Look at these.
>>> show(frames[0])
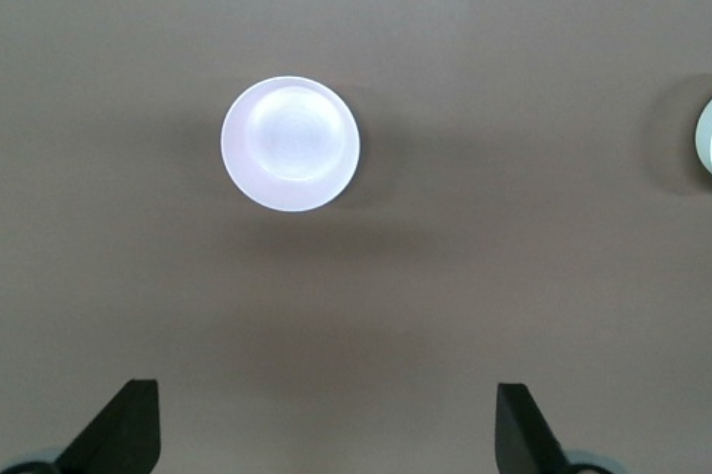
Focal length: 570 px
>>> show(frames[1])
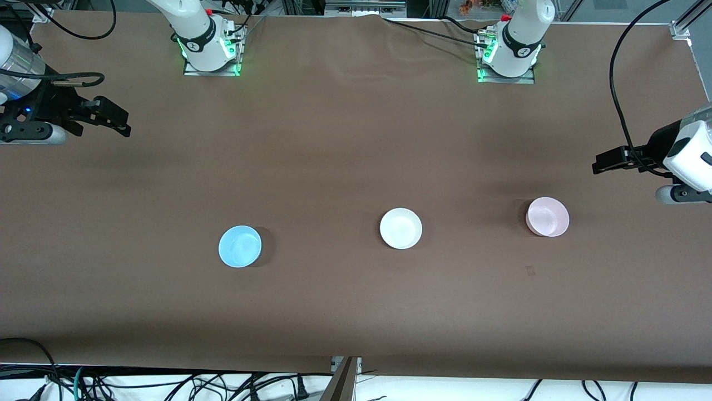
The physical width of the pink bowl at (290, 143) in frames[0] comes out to 124 millimeters.
